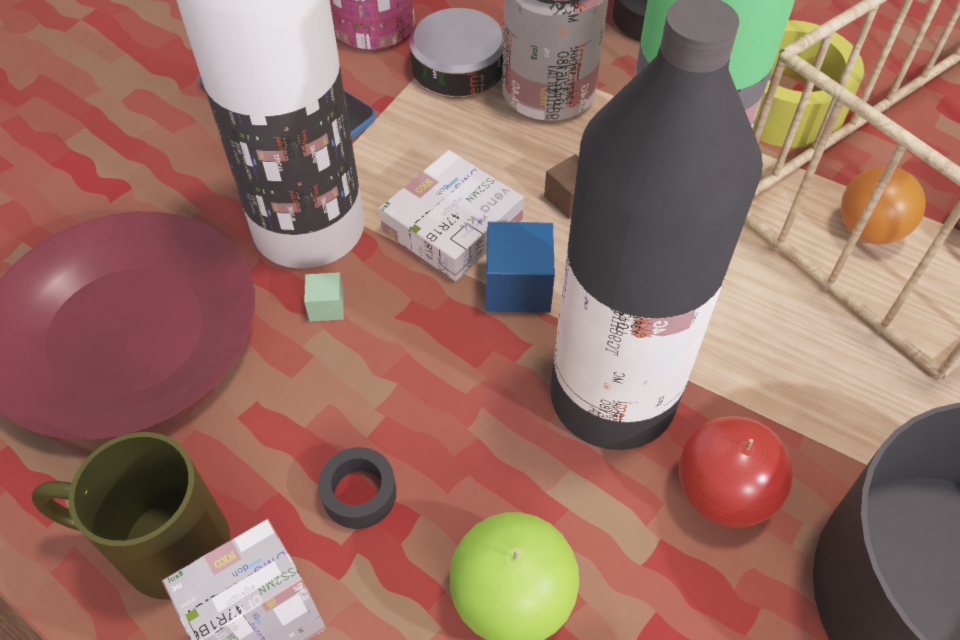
Okay, the can @ <457, 52> versus the box @ <245, 592>: which one's closer to the camera? Format: JSON

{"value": "box"}

What's the as-the-crow-flies distance from the box @ <245, 592> to the can @ <457, 52>? (in mm) No need to be exact. Format: JSON

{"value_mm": 495}

Looking at this photo, what's the depth of the cube @ <324, 296>? (in mm) No need to be exact. Format: JSON

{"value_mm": 656}

What's the depth to the ball @ <890, 209>? (in mm) No need to be exact. Format: JSON

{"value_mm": 669}

How far does the spot at pixel <526, 613> lie from the point of view of this shot? (in mm) No need to be exact. Format: JSON

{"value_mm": 496}

Report the depth value at the spot at pixel <449, 153>. (in mm) No need to be exact. Format: JSON

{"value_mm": 730}

In this picture, how far from the camera is the spot at pixel <402, 4>? (in mm) No need to be exact. Format: JSON

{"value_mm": 814}

